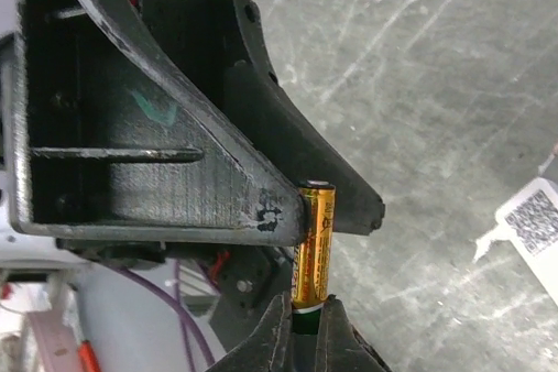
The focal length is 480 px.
Prompt: Does the black QR code measure less than 50 mm from side to side?
Response: Yes.

Prompt: From where this photo was taken, how far away is the black QR code, in millimetres? Tell me briefly.
Response: It's 257 mm away.

Prompt: From this vantage point, how far off is the battery, in millimetres? Tell me briefly.
Response: Approximately 130 mm.

